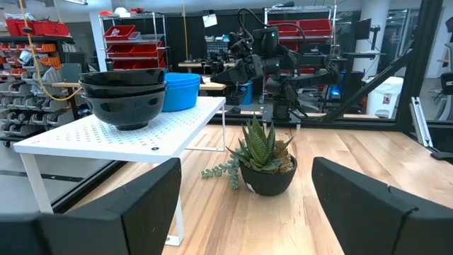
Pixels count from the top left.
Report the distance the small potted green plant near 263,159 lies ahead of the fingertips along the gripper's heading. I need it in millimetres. 238 millimetres
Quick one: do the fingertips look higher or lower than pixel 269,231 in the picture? higher
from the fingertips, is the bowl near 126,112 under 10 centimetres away no
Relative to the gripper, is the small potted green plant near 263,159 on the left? no
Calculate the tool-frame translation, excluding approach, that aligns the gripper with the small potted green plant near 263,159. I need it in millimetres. right 46 millimetres / down 117 millimetres
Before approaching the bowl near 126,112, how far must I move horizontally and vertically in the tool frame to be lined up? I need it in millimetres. left 147 millimetres / down 27 millimetres
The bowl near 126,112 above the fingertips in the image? yes
